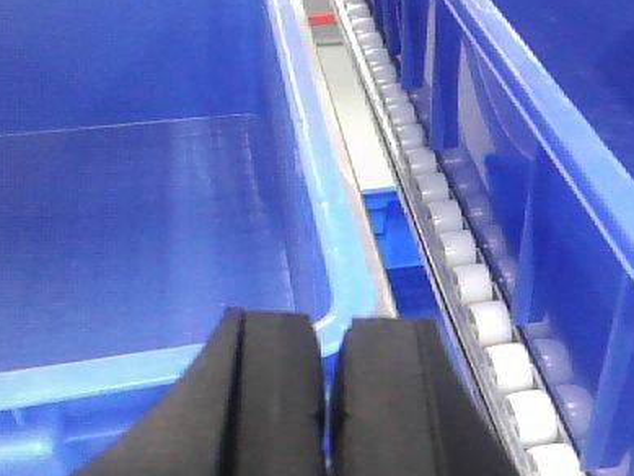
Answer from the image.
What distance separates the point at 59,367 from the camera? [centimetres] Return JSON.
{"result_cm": 25.5}

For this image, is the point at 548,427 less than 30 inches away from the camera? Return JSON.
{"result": true}

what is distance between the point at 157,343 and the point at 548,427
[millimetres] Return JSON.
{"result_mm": 227}

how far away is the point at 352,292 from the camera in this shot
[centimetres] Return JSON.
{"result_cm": 28.0}

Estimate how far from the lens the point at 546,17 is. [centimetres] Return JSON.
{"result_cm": 69.1}

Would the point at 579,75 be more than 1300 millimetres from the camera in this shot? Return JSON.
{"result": false}

